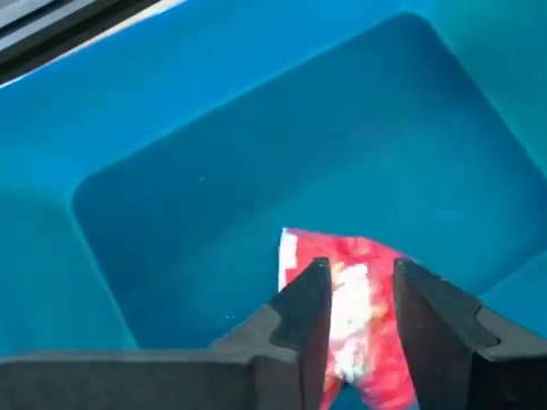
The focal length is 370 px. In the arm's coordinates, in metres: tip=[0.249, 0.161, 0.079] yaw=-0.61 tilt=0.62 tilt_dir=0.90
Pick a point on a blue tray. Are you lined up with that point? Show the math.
Blue tray: pixel (438, 126)
Spot straight below the gripper: (348, 284)
Offset right in the picture ≈ 0.055 m
Offset up in the picture ≈ 0.090 m
Picture right, in the arm's axes = (cos(yaw), sin(yaw)) = (cos(-0.61), sin(-0.61)) = (0.820, -0.573)
Picture up, in the arm's axes = (-sin(yaw), cos(yaw)) = (0.573, 0.820)
Move = offset right * picture right + offset up * picture up = 0.055 * (0.820, -0.573) + 0.090 * (0.573, 0.820) = (0.097, 0.042) m
New position = tip + move = (0.249, 0.161) + (0.097, 0.042) = (0.346, 0.203) m
Distance to move = sqrt(0.097^2 + 0.042^2) = 0.106 m
Lined up (within 0.02 m)? 0.106 >= 0.02, so no
